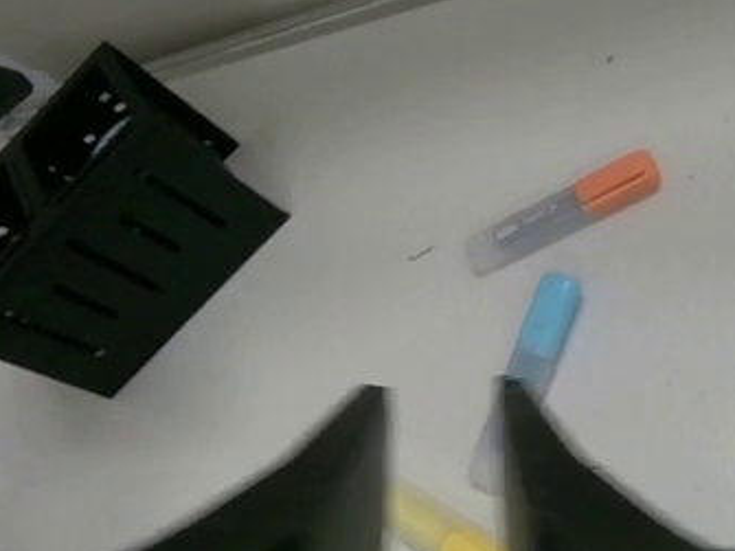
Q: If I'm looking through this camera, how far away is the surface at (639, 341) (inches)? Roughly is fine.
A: Somewhere near 17 inches.
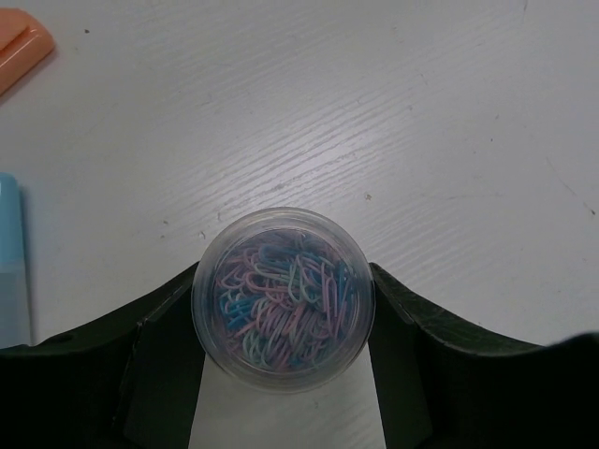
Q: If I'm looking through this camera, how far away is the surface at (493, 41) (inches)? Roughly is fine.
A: Somewhere near 8 inches.
